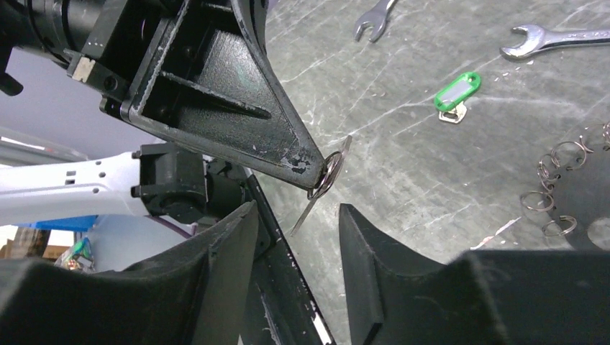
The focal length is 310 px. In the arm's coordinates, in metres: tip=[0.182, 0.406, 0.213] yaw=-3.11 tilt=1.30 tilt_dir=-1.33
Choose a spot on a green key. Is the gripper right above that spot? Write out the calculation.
Green key: pixel (465, 85)
Where the gripper would land: (428, 250)
Gap right in the image ≈ 0.060 m
Gap up in the image ≈ 0.157 m
Image right, in the arm's axes = (cos(yaw), sin(yaw)) = (cos(-3.11), sin(-3.11)) = (-1.000, -0.032)
Image up, in the arm's axes = (-sin(yaw), cos(yaw)) = (0.032, -1.000)
Move = gap right * image right + gap up * image up = 0.060 * (-1.000, -0.032) + 0.157 * (0.032, -1.000) = (-0.055, -0.159) m
Target = tip + move = (0.182, 0.406) + (-0.055, -0.159) = (0.127, 0.247) m
Distance to move = sqrt((-0.055)^2 + (-0.159)^2) = 0.168 m
Lined up (within 0.02 m)? 0.168 >= 0.02, so no
